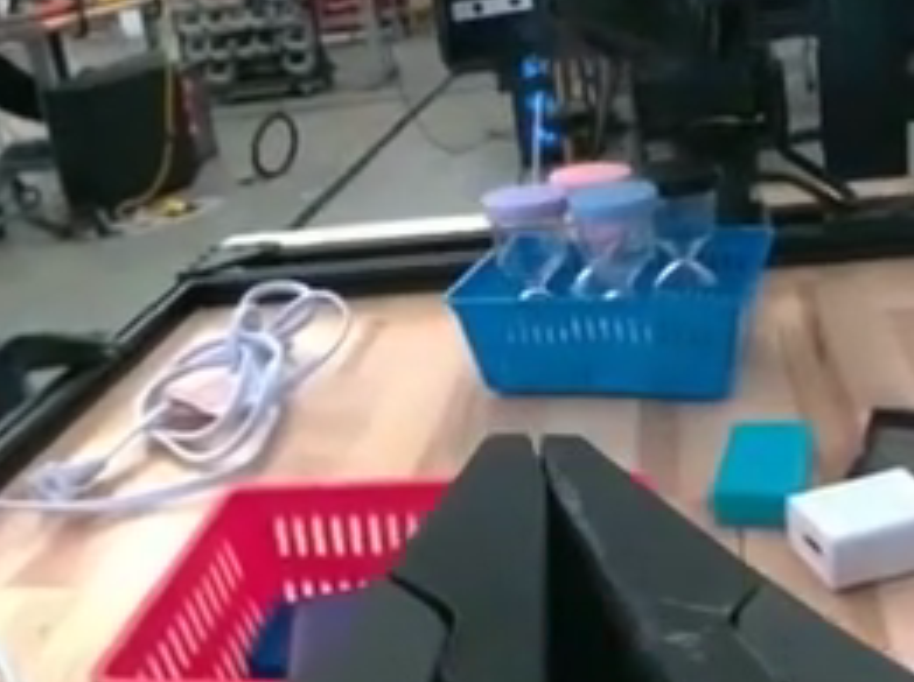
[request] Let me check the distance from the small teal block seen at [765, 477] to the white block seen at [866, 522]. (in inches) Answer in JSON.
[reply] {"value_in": 2.3}
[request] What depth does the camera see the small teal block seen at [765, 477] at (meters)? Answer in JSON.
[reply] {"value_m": 0.449}
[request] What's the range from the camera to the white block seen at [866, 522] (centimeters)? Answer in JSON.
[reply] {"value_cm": 39.4}
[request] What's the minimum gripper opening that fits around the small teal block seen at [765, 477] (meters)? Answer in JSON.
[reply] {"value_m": 0.035}
